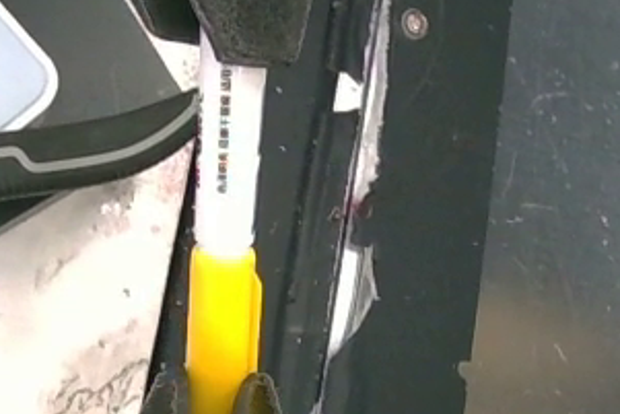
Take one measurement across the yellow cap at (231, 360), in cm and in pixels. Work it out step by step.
Physical size ≈ 1.2 cm
Edges: (187, 358), (255, 362)
Size in the image = √((255 - 187)² + (362 - 358)²) = 68 px
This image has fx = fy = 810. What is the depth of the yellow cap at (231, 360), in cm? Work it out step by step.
Depth = focal length × physical size / size in the image = 810 × 1.2 / 68 = 14.3 cm
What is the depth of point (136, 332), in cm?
27.2
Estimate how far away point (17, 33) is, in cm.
21.9
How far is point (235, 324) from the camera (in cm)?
13.7
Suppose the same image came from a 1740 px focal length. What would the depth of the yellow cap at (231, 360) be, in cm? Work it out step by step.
Depth = focal length × physical size / size in the image = 1740 × 1.2 / 68 = 30.7 cm
